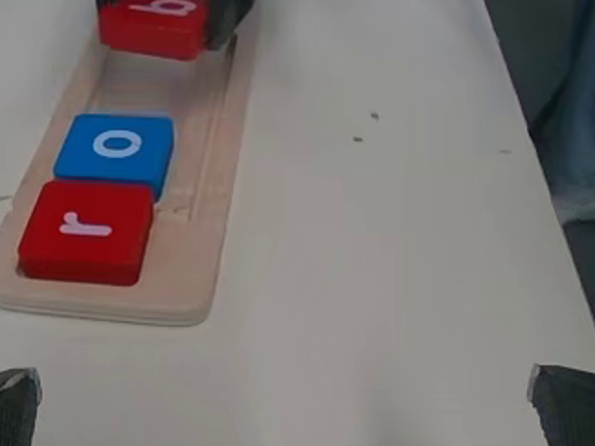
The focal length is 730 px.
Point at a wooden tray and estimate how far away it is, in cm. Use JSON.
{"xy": [201, 94], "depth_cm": 25.7}
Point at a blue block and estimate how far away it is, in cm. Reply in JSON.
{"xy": [107, 147], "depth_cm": 21.9}
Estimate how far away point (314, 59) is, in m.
0.28
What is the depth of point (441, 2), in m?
0.31
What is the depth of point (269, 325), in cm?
19.2
